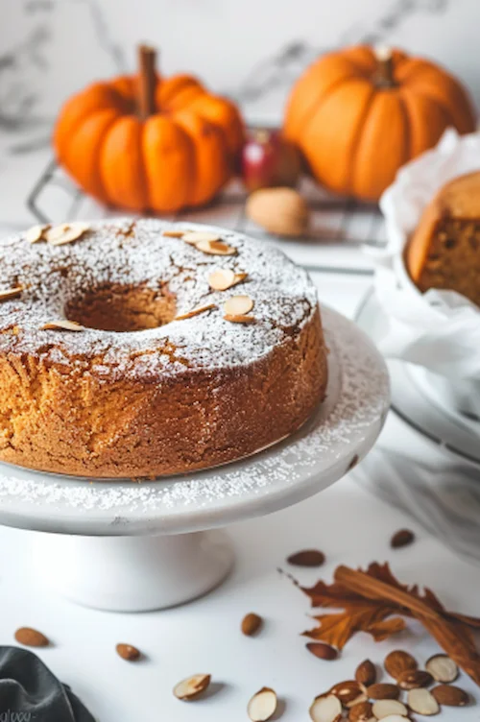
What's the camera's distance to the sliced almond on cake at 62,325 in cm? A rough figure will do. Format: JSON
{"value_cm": 79}
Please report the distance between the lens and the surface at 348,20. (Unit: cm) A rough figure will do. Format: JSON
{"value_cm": 126}
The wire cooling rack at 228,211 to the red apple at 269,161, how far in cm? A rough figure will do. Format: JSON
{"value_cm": 5}
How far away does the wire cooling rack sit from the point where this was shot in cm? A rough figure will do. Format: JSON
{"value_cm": 119}
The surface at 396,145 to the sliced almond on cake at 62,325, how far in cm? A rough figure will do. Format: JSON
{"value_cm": 46}
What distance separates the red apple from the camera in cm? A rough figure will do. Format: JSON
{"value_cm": 117}
